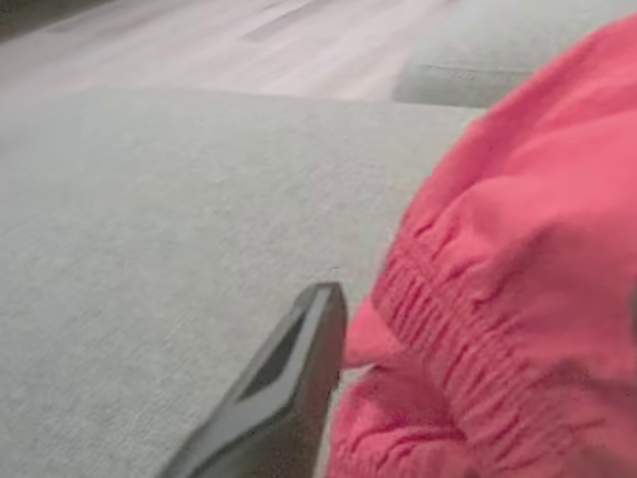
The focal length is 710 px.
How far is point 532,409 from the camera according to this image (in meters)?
0.124

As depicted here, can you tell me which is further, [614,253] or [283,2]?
[283,2]

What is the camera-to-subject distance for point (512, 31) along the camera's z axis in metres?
0.591

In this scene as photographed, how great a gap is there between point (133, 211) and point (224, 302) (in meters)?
0.105

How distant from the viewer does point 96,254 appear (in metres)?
0.331

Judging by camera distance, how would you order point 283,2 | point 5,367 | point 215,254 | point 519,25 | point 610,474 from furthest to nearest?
point 283,2 > point 519,25 > point 215,254 > point 5,367 > point 610,474

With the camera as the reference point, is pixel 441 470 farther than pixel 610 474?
Yes

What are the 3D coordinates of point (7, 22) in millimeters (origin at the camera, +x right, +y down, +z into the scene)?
(-962, -688, 2518)

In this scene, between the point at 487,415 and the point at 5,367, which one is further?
the point at 5,367

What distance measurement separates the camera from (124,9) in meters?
2.442

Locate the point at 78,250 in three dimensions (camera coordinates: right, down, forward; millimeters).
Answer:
(-100, 5, 337)

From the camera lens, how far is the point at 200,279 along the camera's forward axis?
0.294 meters

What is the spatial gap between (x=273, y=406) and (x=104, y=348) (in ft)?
0.648

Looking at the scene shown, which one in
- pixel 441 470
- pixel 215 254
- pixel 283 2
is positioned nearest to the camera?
pixel 441 470

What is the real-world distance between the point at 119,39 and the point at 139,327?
200.9 cm

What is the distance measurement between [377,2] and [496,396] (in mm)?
2083

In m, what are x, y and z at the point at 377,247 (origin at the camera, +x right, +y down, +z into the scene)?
(0.023, 0.003, 0.282)

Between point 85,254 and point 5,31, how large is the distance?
237.5cm

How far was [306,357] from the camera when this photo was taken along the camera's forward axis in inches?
3.71

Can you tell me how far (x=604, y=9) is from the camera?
0.565m

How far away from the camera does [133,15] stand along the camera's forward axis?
2.357 meters

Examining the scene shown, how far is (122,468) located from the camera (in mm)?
220
